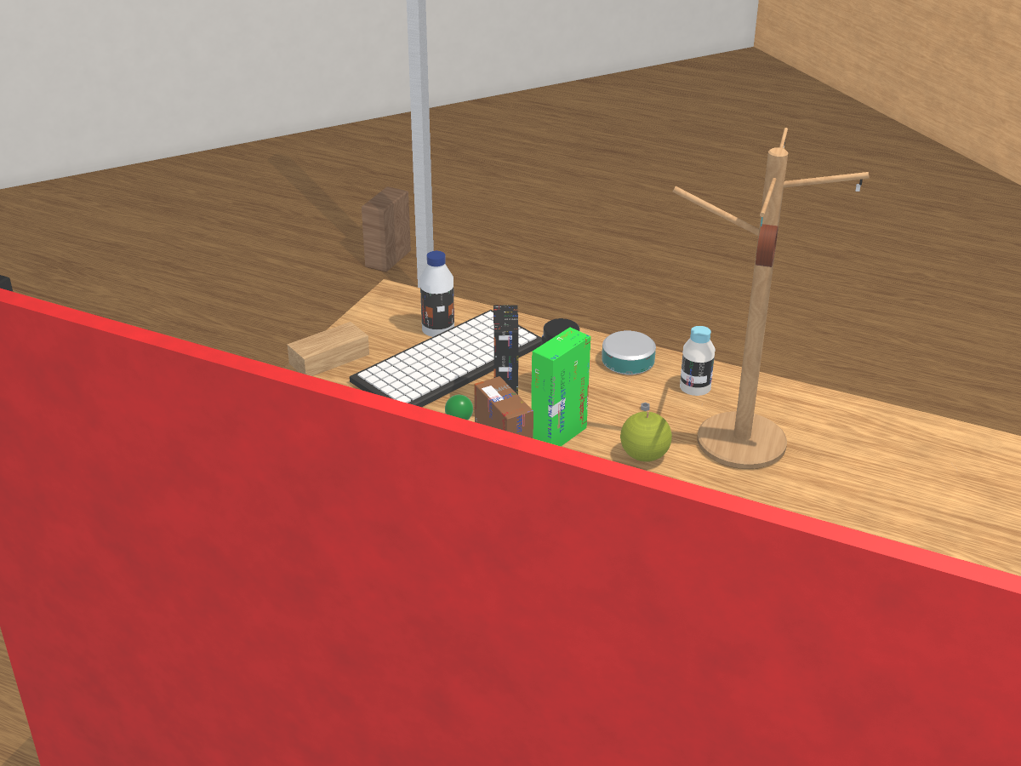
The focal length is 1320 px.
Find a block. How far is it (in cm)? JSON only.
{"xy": [328, 349], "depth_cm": 208.2}
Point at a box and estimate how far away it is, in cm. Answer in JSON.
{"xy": [506, 344], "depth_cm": 191.5}
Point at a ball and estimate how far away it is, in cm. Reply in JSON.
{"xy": [459, 407], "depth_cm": 195.2}
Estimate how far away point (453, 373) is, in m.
2.066
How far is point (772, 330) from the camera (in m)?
3.731
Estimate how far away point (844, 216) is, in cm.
432.7
